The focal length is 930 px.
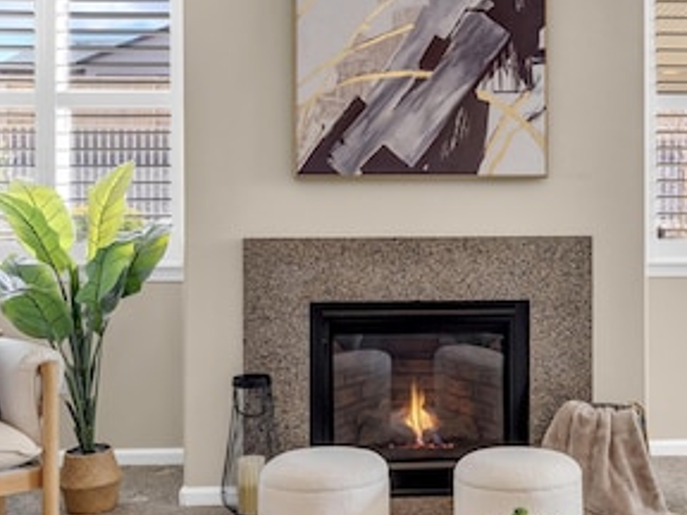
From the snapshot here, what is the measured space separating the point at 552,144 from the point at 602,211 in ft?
1.15

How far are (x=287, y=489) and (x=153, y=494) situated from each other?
4.61ft

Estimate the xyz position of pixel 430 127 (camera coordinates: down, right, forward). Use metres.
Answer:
(-0.53, 0.36, 3.76)

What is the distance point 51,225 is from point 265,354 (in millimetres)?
985

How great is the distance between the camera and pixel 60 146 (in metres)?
4.60

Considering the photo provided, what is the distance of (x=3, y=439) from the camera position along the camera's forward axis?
3.28m

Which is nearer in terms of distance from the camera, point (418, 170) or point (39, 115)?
point (418, 170)

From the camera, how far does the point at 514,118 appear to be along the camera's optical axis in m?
3.74

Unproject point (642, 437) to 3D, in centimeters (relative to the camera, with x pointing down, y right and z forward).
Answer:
(69, 116, 350)

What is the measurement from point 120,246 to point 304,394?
946mm

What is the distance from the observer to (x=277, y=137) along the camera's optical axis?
12.6ft

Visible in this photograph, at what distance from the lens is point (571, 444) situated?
3.54 metres

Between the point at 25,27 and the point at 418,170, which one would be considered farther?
the point at 25,27

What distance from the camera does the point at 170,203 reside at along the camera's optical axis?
15.1 ft

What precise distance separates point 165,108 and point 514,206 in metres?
1.81

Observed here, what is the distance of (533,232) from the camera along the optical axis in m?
3.81

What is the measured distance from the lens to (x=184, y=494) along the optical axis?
3.93 m

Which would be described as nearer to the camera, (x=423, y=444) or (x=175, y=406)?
(x=423, y=444)

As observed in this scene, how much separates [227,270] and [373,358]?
699mm

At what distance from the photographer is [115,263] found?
382cm

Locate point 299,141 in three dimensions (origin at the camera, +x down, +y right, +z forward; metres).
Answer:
(-0.47, -0.17, 3.80)
